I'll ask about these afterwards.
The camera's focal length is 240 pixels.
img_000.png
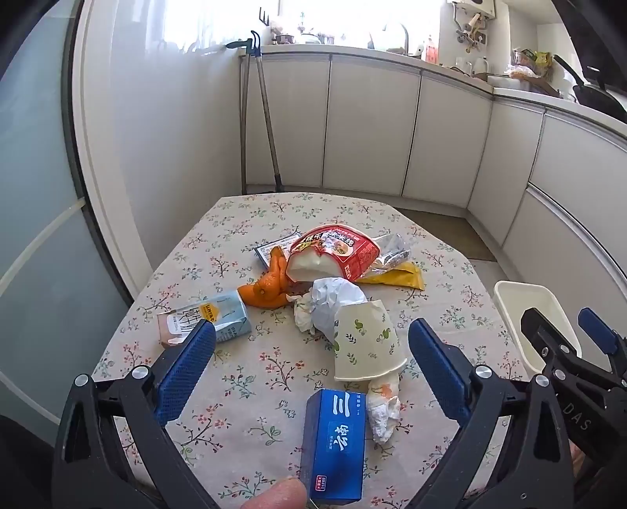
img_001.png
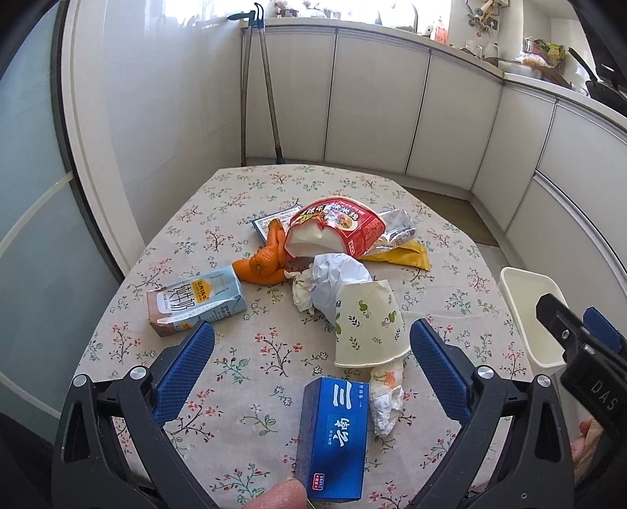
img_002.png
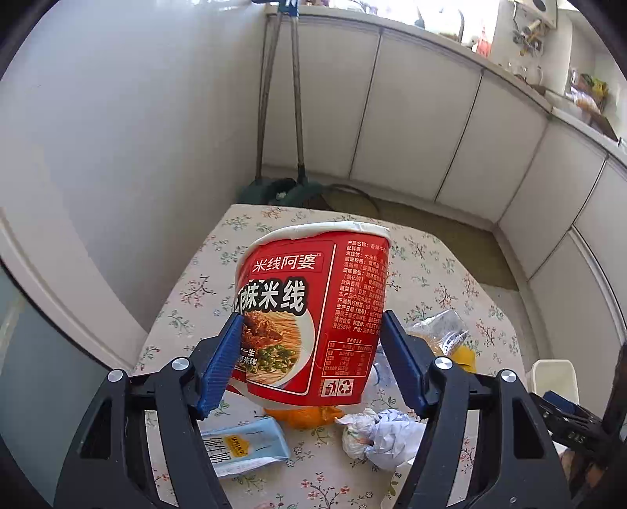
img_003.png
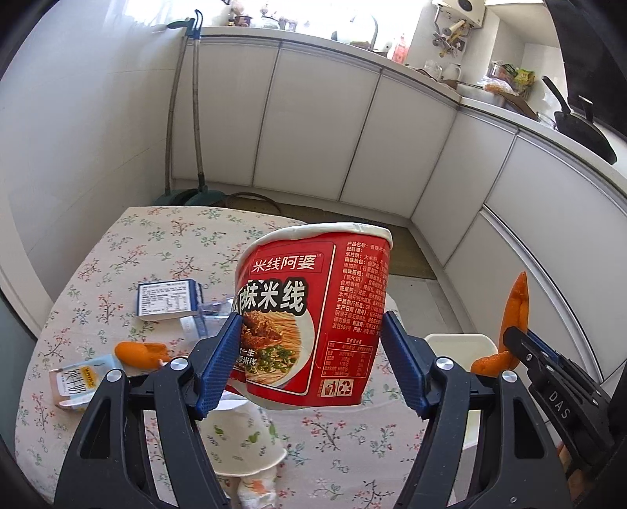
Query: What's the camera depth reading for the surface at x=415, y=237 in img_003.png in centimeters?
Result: 118.8 cm
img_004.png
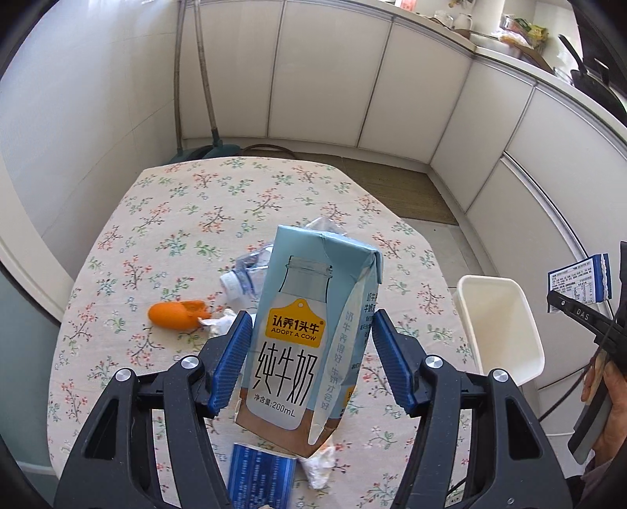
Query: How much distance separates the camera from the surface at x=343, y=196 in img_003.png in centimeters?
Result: 109.4 cm
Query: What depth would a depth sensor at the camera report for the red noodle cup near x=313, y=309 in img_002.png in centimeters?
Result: 9.9 cm
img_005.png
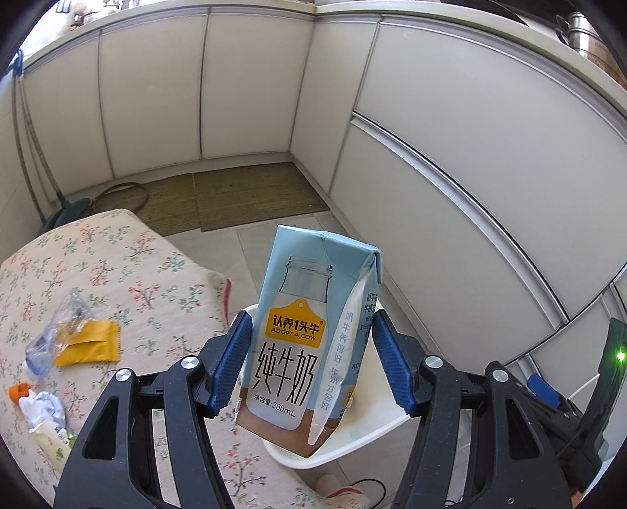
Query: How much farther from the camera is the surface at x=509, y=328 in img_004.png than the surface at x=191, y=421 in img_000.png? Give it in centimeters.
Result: 20.6 cm
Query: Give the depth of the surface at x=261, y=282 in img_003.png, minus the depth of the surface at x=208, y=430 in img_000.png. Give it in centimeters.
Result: -7.5 cm
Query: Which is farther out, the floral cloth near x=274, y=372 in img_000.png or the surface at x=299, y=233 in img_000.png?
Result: the surface at x=299, y=233 in img_000.png
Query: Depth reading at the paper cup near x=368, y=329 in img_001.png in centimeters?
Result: 21.3 cm
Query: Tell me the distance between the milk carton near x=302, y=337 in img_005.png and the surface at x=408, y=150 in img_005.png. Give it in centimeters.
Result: 51.3 cm
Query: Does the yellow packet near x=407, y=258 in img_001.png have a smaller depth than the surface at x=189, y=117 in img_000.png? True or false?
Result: true
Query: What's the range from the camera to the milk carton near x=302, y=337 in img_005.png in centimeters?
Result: 10.5 cm
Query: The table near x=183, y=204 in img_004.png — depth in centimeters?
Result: 37.0 cm
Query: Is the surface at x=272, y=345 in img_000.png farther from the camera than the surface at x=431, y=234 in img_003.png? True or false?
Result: false
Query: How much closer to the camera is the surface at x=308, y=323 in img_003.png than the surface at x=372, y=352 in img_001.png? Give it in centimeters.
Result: 11.2 cm
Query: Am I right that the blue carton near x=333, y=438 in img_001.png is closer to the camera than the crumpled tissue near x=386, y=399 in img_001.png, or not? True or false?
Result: true
